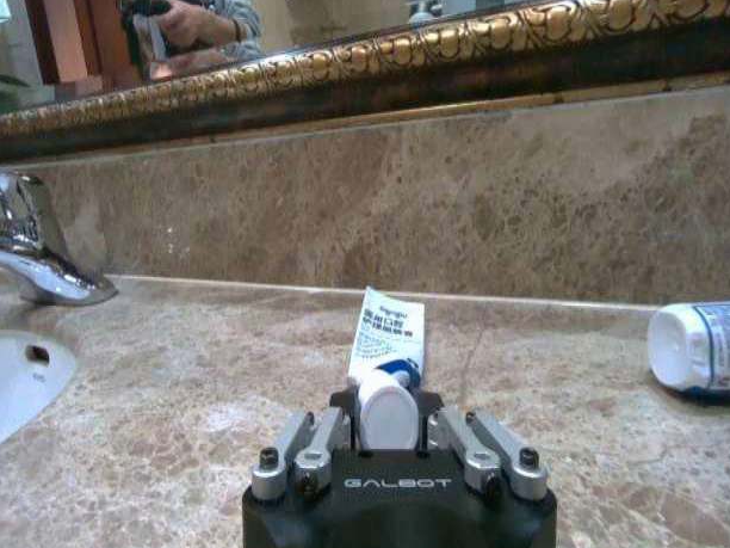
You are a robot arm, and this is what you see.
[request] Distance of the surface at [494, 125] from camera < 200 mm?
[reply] no
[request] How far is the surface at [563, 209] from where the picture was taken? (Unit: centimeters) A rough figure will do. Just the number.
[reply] 31
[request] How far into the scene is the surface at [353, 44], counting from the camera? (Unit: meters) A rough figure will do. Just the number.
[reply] 0.34
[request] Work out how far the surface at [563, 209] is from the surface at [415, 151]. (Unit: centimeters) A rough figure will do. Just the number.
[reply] 13
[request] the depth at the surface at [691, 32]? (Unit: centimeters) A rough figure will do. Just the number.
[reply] 26
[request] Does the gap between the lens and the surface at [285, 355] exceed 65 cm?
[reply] no
